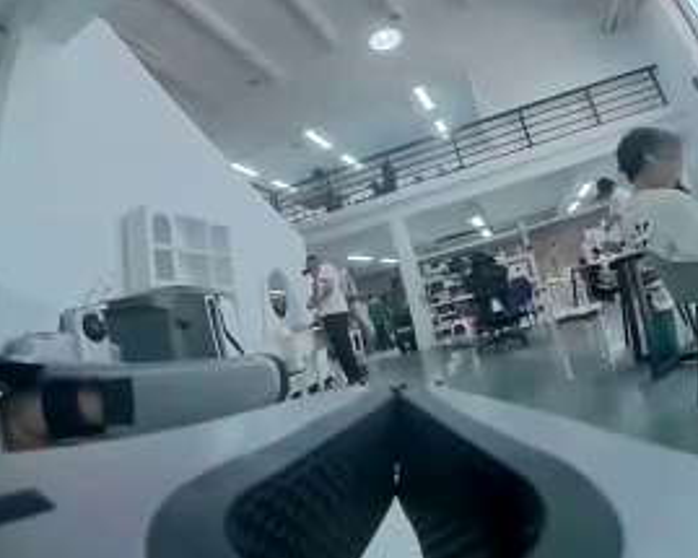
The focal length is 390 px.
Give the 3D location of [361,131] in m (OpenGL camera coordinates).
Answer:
(0.203, 2.761, -6.988)

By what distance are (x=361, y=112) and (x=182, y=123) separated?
13.109 ft

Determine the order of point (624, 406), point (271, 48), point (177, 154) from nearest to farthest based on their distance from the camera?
point (624, 406), point (177, 154), point (271, 48)

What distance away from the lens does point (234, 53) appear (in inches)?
253.49

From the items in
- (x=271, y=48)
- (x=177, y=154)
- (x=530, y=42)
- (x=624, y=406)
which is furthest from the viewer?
(x=271, y=48)

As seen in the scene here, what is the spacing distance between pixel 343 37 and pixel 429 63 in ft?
5.959

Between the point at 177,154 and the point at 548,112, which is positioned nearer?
the point at 177,154

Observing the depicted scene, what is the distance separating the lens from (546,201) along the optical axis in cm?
601.2

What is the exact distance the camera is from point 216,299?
1.906 meters

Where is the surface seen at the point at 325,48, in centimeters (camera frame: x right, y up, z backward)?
(-56.6, 448.9, -685.8)

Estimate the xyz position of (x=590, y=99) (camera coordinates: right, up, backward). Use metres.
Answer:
(4.010, 2.885, -5.280)

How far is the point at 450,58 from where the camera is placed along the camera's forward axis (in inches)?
242.77

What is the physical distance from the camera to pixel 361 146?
277.68 inches

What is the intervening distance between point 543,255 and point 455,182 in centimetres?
192.6

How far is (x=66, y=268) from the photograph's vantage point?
2.372 metres

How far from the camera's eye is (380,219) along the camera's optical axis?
22.483 ft

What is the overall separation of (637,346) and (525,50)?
5813 millimetres

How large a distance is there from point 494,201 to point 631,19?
14.191 ft

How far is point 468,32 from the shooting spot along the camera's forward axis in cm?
594.4

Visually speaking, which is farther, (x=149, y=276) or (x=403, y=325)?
(x=403, y=325)

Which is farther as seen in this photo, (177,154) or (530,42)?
(530,42)

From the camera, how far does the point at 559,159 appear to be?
557.1 cm

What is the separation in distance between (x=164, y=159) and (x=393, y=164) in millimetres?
4462
